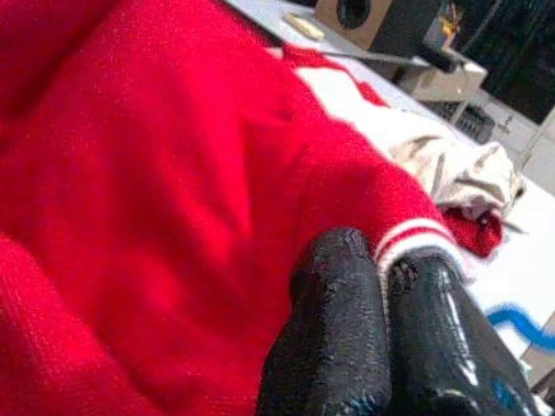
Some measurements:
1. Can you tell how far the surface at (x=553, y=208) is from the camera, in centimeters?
Close to 88.5 cm.
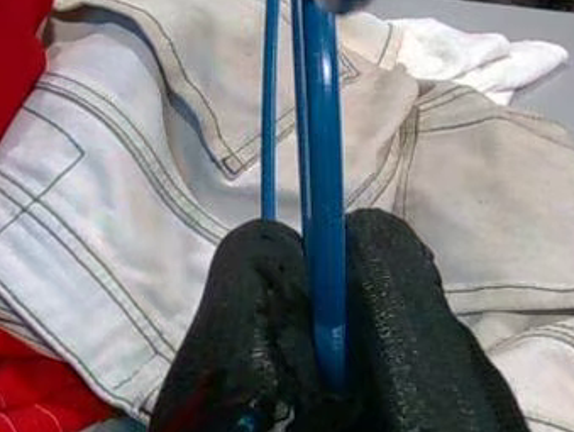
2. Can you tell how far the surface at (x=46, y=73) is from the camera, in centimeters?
Close to 29.9 cm.
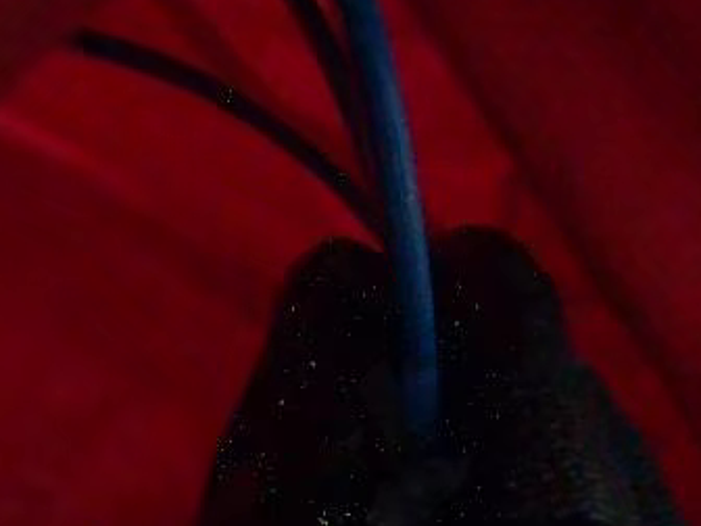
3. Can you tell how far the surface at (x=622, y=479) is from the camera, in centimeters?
Close to 6.4 cm.
